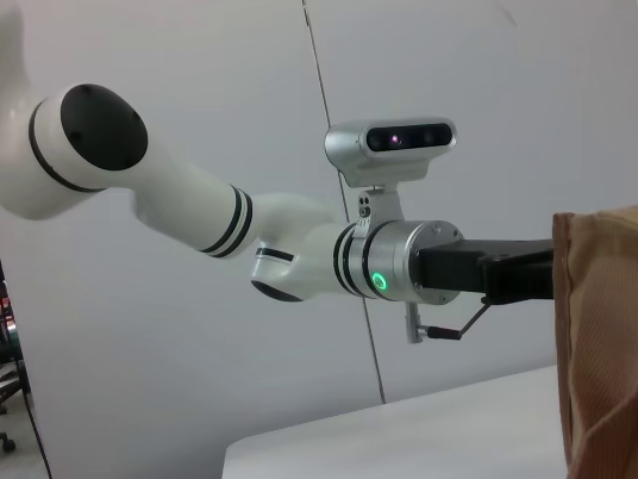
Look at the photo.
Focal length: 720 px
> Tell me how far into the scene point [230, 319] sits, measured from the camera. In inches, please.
Around 33.9 in.
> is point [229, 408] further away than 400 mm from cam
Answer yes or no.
yes
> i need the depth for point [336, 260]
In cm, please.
Around 54.6 cm.
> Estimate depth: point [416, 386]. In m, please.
Close to 0.883 m.
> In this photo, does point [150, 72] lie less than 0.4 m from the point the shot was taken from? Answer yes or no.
no
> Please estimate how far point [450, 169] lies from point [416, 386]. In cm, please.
They're about 26.9 cm apart.
